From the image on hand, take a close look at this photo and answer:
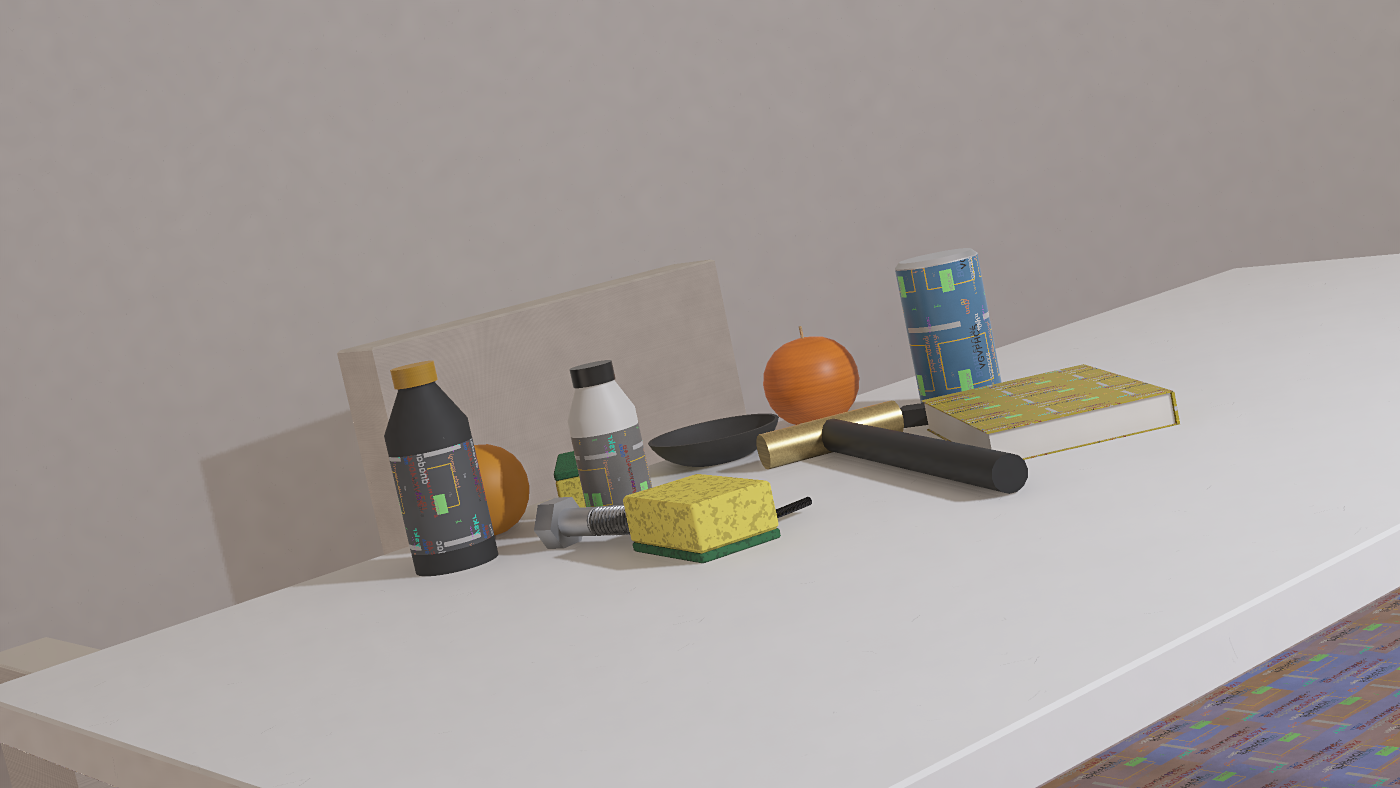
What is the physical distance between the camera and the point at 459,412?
1.288 metres

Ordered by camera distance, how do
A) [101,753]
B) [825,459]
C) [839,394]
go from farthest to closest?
[839,394]
[825,459]
[101,753]

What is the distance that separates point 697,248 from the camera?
13.849ft

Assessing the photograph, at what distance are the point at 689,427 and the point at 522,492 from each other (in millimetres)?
223

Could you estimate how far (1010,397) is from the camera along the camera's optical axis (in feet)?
4.492

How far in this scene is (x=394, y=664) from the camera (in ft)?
3.475

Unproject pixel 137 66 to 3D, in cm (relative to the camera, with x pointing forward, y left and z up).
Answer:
(386.6, 114.4, 66.6)

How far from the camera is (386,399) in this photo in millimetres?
3122

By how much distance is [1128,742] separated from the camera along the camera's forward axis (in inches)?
116.89

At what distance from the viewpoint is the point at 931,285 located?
147.7 centimetres

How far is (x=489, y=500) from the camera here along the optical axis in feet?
4.417

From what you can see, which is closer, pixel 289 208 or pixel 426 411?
pixel 426 411

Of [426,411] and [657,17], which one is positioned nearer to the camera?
[426,411]

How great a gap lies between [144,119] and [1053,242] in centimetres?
205.7

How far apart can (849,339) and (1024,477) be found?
3.182 meters

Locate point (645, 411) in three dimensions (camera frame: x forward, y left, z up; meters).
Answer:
(3.443, 0.099, -0.032)

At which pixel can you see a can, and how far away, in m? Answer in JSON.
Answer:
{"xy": [947, 322], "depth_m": 1.479}

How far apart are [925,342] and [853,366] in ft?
0.276

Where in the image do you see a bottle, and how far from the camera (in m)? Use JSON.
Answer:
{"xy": [605, 437], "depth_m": 1.296}
